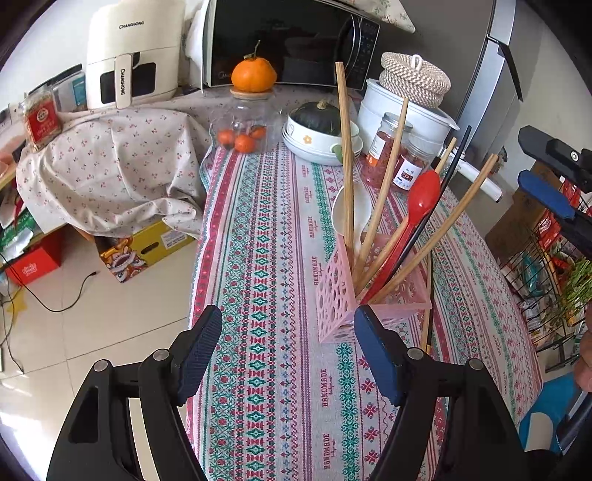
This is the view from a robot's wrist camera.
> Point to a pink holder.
column 335, row 296
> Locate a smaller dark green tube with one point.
There isn't a smaller dark green tube in this view.
